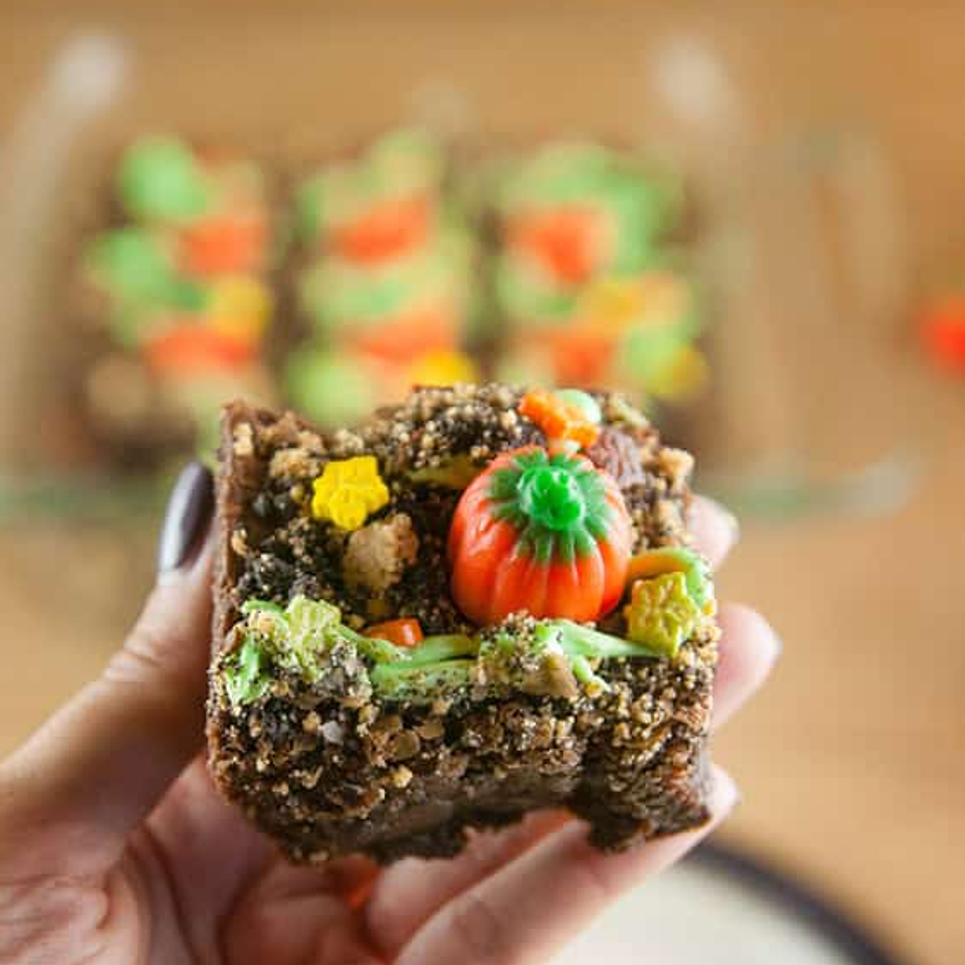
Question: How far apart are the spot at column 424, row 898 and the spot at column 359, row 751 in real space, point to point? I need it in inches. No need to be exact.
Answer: About 3 inches

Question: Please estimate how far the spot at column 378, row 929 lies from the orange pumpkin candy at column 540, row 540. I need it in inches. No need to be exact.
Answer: About 4 inches

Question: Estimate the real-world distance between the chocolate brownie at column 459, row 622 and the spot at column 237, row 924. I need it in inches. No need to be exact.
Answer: About 3 inches

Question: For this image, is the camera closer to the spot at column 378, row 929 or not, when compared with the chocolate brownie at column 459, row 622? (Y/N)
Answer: N

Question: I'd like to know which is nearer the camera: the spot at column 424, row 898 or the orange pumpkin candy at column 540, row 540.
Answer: The orange pumpkin candy at column 540, row 540

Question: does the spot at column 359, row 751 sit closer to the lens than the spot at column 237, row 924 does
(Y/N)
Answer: Y

